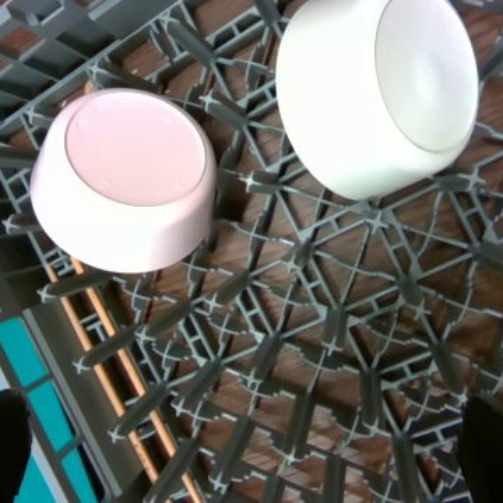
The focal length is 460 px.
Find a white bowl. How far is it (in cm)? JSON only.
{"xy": [376, 64], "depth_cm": 20.5}
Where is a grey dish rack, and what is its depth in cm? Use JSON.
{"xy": [379, 319], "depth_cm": 33.0}
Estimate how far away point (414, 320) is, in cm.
32.7
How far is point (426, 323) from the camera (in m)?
0.323
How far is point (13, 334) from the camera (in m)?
0.416
